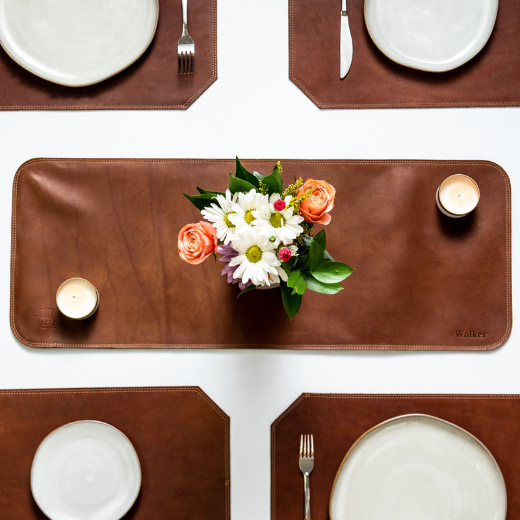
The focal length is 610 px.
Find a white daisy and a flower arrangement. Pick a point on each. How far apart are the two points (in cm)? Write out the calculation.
White daisy: pixel (254, 257), depth ≈ 75.0 cm
Flower arrangement: pixel (267, 234), depth ≈ 73.6 cm
Difference in the image plane ≈ 3.3 cm
Depth difference = 75.0 − 73.6 = 1.4 cm
Distance = √(difference in the image plane² + depth difference²) = √(3.3² + 1.4²) = 3.6 cm
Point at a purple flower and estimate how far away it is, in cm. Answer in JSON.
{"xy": [229, 269], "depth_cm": 80.2}
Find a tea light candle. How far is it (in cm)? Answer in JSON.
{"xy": [457, 195], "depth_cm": 92.0}
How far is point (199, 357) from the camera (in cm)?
93.8
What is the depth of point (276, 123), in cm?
95.1
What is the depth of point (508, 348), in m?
0.937
